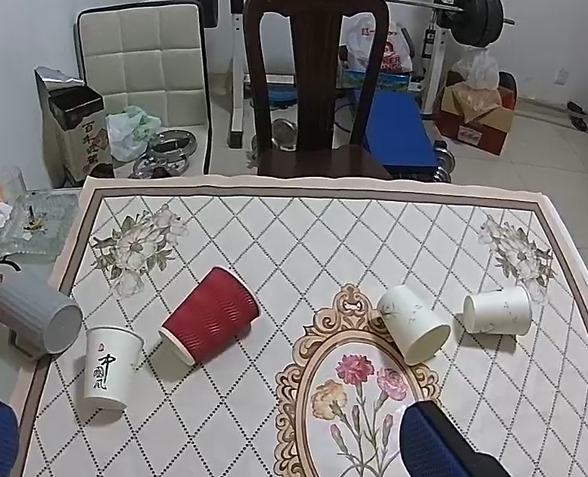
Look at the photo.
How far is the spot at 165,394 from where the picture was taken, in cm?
Around 53.3 cm

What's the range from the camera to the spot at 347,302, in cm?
Around 65.4 cm

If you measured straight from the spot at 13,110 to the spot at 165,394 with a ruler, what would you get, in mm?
Around 823 mm

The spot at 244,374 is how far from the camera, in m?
Around 0.564 m

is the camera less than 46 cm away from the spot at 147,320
No

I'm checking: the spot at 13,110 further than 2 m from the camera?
No

